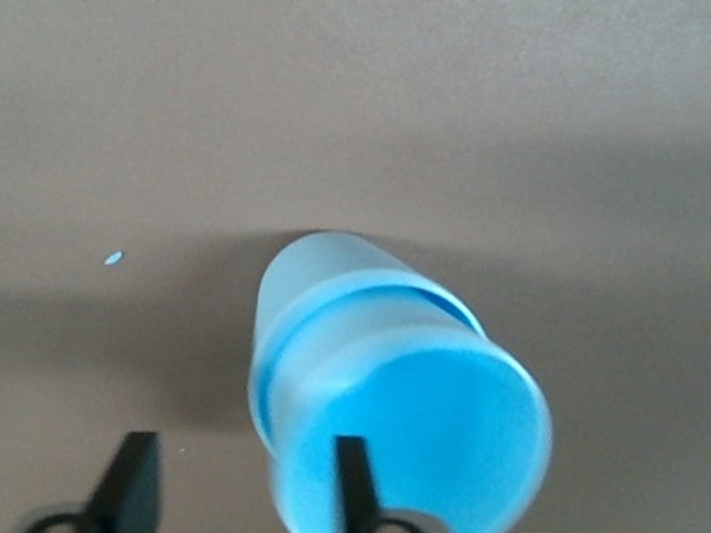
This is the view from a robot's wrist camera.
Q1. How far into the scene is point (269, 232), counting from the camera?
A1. roughly 28.9 cm

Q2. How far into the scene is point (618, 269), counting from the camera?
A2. roughly 32.8 cm

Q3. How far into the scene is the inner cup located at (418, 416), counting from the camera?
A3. roughly 21.8 cm

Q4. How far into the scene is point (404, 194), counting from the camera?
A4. roughly 29.6 cm

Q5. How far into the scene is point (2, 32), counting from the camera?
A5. roughly 24.6 cm

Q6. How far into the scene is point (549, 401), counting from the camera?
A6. roughly 34.2 cm

